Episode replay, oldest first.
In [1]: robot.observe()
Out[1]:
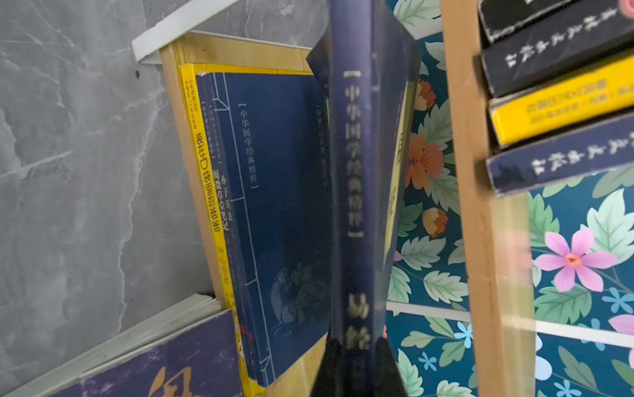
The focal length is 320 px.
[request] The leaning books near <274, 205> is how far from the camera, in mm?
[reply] 211 mm
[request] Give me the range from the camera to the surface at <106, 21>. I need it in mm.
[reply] 201 mm
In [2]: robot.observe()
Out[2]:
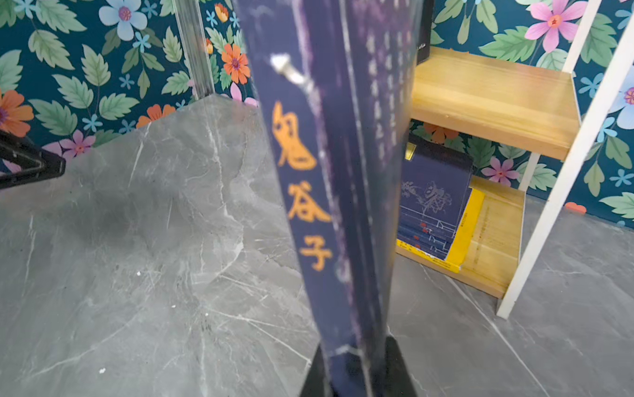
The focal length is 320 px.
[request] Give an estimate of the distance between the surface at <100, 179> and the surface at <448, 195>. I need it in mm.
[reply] 539 mm
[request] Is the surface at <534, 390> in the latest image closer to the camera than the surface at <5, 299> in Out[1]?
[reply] No
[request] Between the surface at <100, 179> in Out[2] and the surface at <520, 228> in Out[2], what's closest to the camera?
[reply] The surface at <520, 228> in Out[2]
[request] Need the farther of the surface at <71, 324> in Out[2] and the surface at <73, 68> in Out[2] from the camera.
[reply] The surface at <73, 68> in Out[2]
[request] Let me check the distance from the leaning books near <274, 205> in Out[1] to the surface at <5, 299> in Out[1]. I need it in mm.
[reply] 133 mm
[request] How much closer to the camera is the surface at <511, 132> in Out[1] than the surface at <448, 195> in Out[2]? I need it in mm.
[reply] 275 mm
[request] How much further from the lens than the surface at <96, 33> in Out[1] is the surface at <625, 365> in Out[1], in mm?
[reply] 133 mm
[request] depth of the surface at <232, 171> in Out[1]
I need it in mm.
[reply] 191 mm
